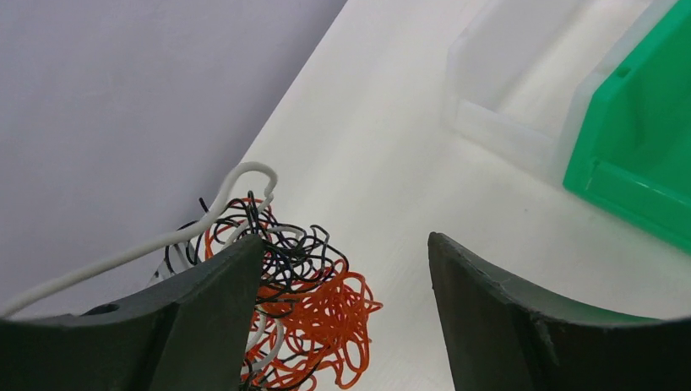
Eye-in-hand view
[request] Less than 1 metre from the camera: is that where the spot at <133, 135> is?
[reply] yes
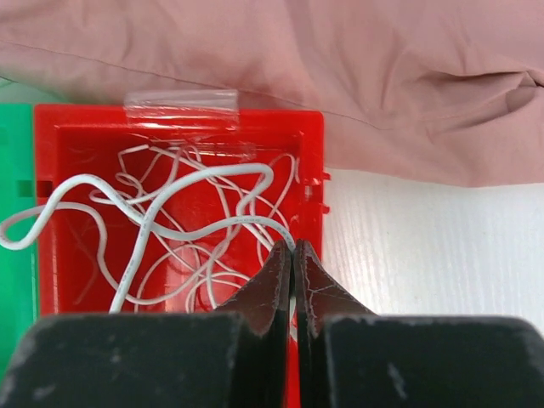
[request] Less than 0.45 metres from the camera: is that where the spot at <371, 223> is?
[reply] yes
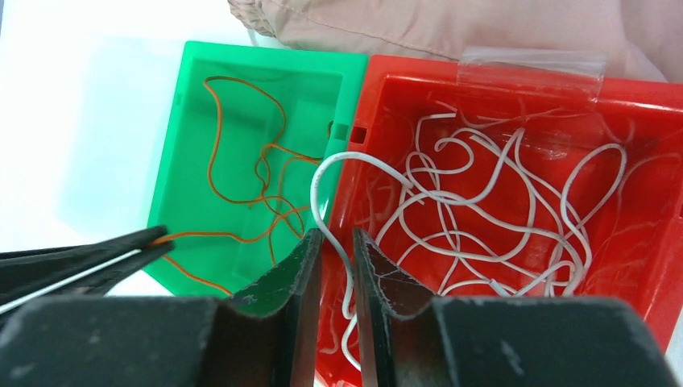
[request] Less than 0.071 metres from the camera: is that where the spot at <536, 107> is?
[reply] no
